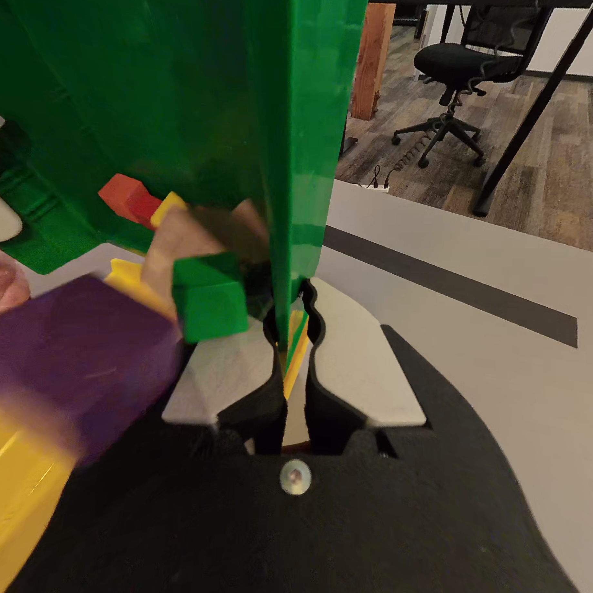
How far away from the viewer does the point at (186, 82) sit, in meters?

approx. 0.120 meters

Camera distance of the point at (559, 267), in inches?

approx. 14.7 inches

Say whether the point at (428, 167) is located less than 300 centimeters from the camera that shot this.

yep

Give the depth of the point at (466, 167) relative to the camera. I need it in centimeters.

approx. 187.3 centimeters

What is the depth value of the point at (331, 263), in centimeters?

approx. 39.1 centimeters

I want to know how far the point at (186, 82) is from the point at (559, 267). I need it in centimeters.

approx. 49.7 centimeters

